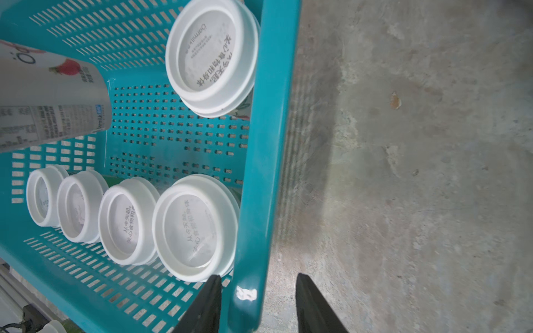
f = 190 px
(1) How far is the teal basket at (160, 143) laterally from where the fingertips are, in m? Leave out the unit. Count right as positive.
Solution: -0.136
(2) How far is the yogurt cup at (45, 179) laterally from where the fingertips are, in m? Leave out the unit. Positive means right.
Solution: -0.246
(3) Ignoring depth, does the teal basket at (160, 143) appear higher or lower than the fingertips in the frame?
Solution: higher
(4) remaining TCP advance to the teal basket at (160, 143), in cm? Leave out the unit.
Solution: 18.2
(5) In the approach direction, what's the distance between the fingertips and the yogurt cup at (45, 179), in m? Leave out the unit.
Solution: 0.125
